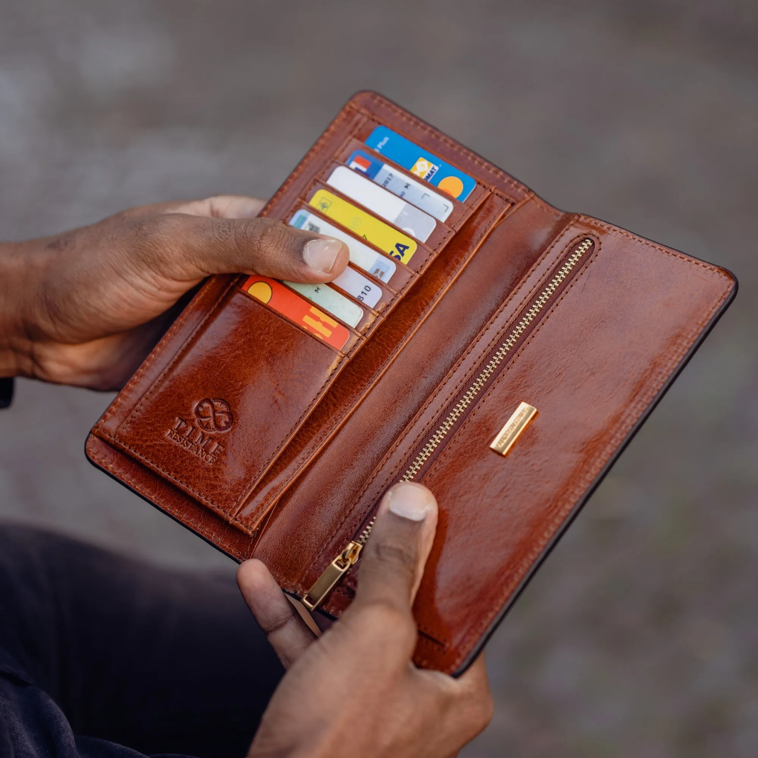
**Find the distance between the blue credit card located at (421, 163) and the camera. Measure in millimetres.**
469

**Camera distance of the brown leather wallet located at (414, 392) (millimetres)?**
450

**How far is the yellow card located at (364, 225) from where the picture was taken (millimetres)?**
460

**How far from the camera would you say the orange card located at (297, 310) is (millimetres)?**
454

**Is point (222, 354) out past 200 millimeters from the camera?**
yes

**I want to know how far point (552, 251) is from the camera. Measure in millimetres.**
451

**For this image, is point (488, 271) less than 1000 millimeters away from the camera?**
yes

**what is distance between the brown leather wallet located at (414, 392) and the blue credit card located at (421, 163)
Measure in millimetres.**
96

